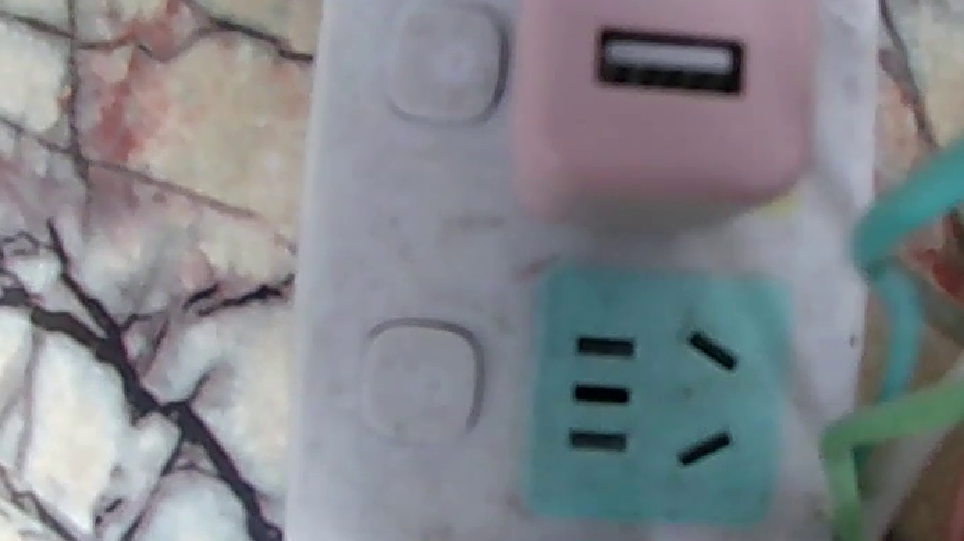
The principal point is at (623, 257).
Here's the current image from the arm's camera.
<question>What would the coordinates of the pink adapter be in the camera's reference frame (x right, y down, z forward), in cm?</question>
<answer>0.6, -1.0, 7.5</answer>
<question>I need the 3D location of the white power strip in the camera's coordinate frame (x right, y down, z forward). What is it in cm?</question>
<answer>-2.8, -1.7, 11.9</answer>
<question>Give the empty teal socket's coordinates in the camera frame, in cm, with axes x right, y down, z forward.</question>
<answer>0.9, 2.1, 12.0</answer>
